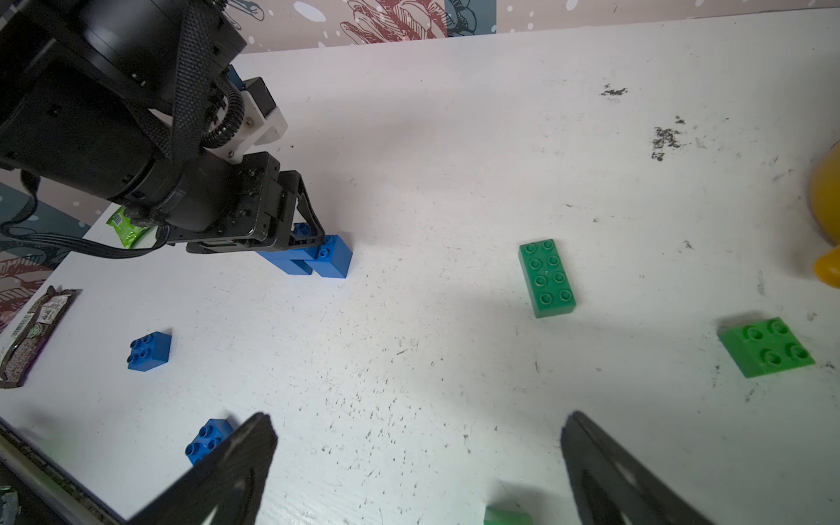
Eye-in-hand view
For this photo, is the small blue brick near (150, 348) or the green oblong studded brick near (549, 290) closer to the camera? the green oblong studded brick
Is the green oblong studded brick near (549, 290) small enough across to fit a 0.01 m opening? no
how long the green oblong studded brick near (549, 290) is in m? 0.065 m
